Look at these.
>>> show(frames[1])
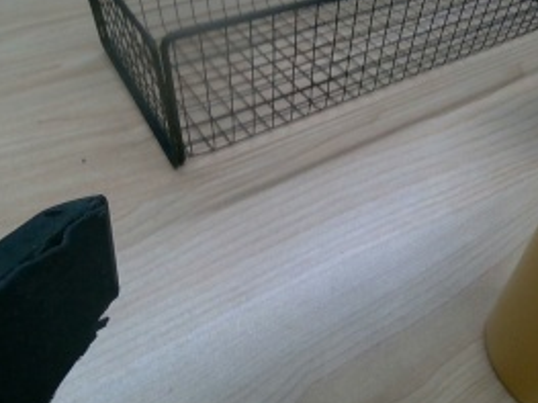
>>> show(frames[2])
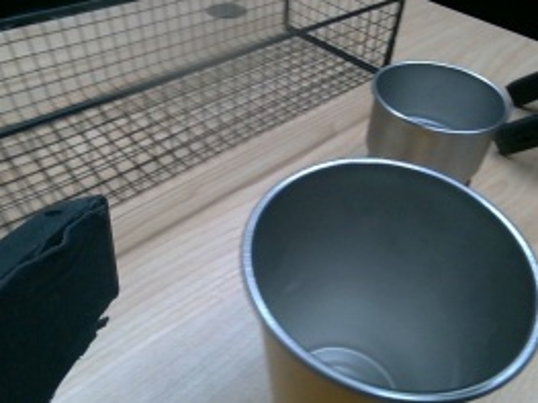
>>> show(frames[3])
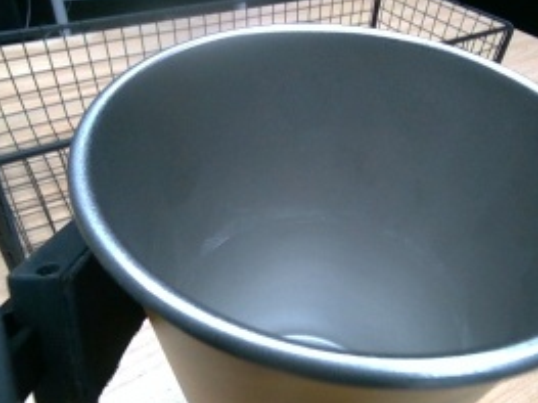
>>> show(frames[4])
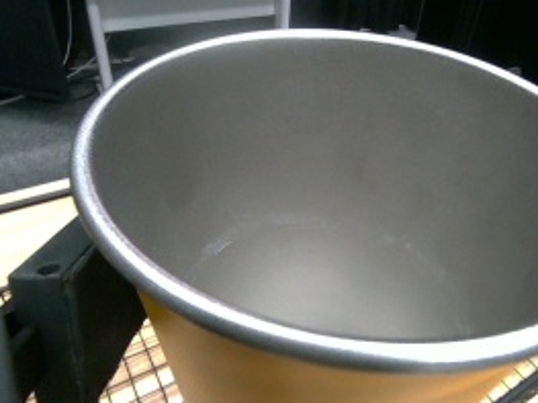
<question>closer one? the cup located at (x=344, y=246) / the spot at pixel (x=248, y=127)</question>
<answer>the spot at pixel (x=248, y=127)</answer>
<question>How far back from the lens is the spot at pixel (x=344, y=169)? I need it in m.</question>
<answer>0.106m</answer>
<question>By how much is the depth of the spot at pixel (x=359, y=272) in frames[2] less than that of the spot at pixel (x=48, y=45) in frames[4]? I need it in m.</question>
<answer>1.150m</answer>
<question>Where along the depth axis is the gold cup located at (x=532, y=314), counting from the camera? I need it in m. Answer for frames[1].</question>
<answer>0.145m</answer>
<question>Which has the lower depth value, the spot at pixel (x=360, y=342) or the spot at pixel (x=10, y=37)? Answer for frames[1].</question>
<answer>the spot at pixel (x=360, y=342)</answer>
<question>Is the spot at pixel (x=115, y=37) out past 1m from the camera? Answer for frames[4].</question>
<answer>yes</answer>
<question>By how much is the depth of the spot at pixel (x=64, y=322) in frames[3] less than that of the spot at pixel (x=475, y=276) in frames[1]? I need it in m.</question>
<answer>0.143m</answer>
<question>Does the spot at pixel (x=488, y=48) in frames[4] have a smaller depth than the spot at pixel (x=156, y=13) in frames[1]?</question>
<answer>no</answer>
